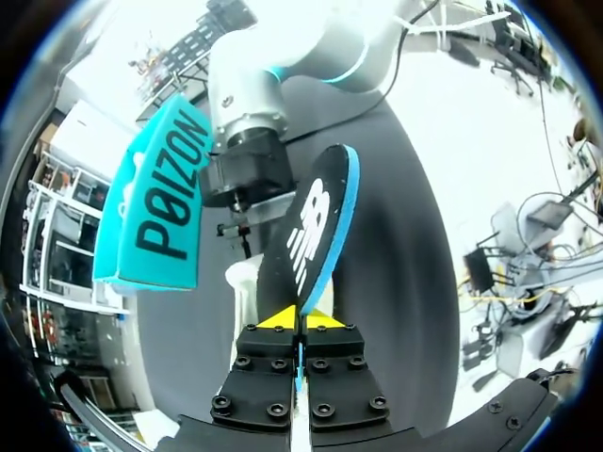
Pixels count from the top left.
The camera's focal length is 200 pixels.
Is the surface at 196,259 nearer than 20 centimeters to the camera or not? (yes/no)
No.
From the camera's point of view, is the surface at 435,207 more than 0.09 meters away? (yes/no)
Yes.
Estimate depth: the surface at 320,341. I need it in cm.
Maybe 7.5 centimeters.
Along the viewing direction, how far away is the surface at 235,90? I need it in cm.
17.2 centimeters, roughly.
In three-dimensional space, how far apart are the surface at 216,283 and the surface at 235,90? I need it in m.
0.284 meters
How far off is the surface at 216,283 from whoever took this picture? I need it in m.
Estimated at 0.301 meters.
